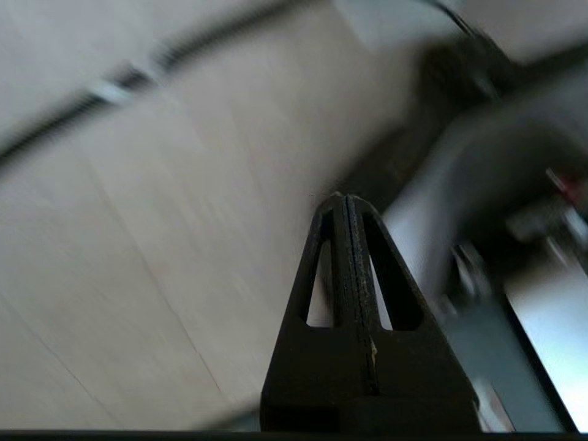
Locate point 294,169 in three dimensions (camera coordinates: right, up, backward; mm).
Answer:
(2, 78, -610)

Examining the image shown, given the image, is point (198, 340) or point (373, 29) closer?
point (373, 29)

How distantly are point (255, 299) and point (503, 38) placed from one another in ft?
1.922

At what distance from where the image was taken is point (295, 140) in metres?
0.587

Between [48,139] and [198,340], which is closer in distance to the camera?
[48,139]

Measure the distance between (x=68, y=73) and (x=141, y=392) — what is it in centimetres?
58.2

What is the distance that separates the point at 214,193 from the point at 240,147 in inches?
3.16

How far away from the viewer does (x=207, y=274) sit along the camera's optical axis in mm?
669

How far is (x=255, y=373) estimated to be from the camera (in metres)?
0.820

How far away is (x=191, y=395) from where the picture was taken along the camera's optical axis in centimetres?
80.5

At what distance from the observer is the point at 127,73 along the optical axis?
1.606 feet

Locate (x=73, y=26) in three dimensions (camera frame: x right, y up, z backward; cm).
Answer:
(-24.6, 21.6, -45.3)

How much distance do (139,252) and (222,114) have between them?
24.8 centimetres

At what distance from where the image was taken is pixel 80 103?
49.3 cm

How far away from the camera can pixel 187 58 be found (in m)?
0.498

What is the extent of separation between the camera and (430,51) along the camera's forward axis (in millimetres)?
570

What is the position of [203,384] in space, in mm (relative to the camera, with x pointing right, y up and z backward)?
(-182, -331, -798)

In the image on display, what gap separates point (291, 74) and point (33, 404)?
722 millimetres

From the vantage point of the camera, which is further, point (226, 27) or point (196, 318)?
point (196, 318)

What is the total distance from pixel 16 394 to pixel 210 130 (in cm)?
57.9

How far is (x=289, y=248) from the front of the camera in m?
0.682
